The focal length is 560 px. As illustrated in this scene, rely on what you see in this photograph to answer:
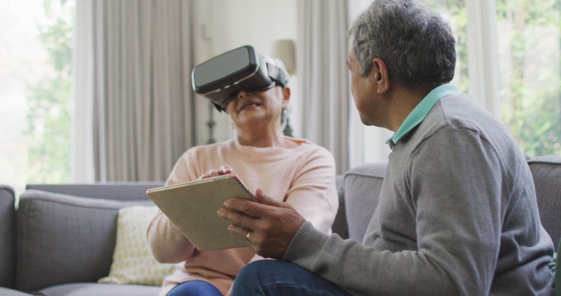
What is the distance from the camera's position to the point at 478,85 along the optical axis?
9.72ft

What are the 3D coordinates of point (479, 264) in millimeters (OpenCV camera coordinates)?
(303, 177, 851)

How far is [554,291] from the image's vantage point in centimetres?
99

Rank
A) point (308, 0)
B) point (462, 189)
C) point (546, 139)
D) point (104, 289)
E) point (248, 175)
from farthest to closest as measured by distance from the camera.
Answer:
point (308, 0), point (546, 139), point (104, 289), point (248, 175), point (462, 189)

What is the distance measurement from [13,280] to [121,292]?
53 cm

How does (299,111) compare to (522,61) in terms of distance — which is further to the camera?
(299,111)

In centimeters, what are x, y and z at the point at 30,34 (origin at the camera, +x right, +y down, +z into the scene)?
(-180, -82, 402)

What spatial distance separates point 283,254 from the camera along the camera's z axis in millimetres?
1021

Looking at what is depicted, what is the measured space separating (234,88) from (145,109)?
8.59ft

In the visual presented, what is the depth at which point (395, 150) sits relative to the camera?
3.66ft

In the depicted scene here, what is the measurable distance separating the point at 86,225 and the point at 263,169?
3.23ft

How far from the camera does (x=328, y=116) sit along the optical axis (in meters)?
3.52

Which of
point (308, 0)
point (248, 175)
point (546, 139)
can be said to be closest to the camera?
point (248, 175)

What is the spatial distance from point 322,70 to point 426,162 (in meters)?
2.68

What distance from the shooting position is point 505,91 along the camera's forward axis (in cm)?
292

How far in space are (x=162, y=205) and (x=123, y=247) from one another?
3.94 feet

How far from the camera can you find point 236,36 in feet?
14.4

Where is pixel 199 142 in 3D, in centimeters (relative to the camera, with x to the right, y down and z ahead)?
(-64, -4, 441)

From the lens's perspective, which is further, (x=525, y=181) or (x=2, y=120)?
(x=2, y=120)

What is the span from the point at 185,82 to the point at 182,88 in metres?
0.05

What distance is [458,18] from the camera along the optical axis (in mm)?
3114

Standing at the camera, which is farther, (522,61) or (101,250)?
(522,61)

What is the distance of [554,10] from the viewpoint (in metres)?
2.72
